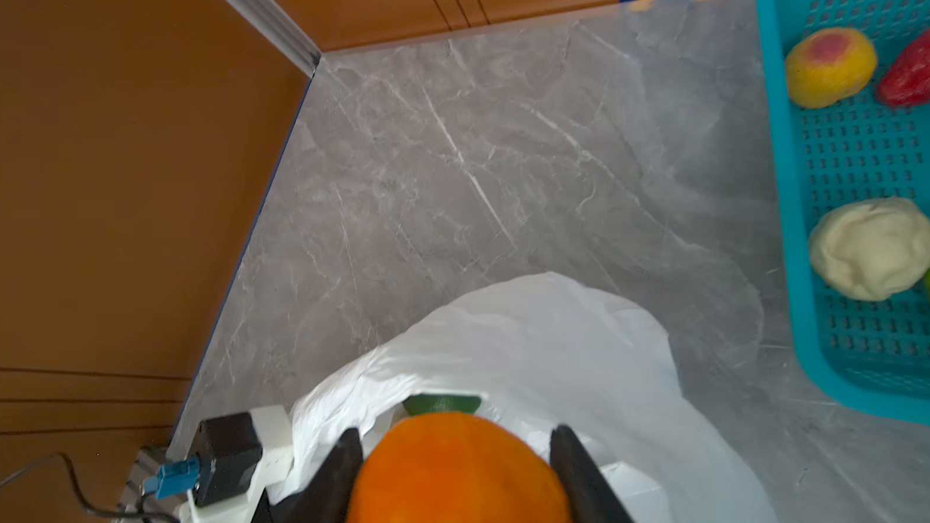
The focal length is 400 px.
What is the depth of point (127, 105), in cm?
59.0
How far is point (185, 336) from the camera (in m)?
0.673
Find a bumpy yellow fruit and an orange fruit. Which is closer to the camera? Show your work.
Bumpy yellow fruit: at (830, 63), depth ≈ 34.7 cm
Orange fruit: at (458, 513), depth ≈ 6.3 cm
Depths: 6.3 < 34.7
Closer to the camera: orange fruit
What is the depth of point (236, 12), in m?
0.720
